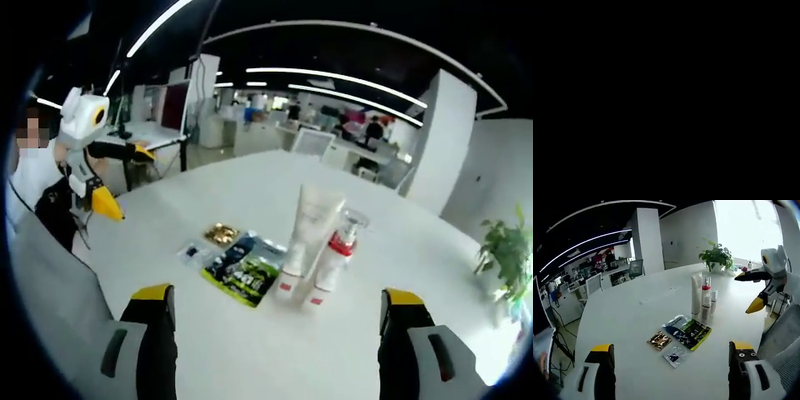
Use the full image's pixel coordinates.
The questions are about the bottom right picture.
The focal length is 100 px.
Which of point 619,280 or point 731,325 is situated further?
point 619,280

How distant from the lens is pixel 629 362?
23.7 cm

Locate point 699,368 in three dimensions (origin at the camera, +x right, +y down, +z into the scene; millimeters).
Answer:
(86, 185, 203)

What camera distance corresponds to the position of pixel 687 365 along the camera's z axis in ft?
0.708

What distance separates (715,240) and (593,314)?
2.784 m

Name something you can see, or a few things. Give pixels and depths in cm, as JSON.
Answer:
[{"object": "slimmer white tube", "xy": [713, 301], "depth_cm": 33.2}, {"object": "tall white squeeze tube", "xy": [696, 294], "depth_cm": 31.7}, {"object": "small gold foil packet", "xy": [659, 340], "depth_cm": 31.1}, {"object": "dark label", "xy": [674, 356], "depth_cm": 24.9}, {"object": "potted green plant", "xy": [717, 257], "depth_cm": 82.5}, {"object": "wide white round table", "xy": [637, 327], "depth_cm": 37.7}]

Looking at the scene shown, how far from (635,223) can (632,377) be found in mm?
3337

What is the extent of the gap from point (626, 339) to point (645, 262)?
2764 mm

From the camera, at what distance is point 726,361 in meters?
0.192

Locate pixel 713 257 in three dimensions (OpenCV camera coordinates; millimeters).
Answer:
(483, -445, 851)

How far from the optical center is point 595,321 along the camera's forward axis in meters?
0.434

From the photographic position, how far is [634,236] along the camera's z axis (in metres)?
2.528

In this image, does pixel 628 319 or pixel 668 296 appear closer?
pixel 628 319

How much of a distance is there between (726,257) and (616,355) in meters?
1.167

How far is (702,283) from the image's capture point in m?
0.324

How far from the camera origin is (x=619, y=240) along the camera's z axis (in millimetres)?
4009

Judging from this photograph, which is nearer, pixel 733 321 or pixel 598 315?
pixel 733 321

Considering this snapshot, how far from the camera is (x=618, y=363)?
0.233 m
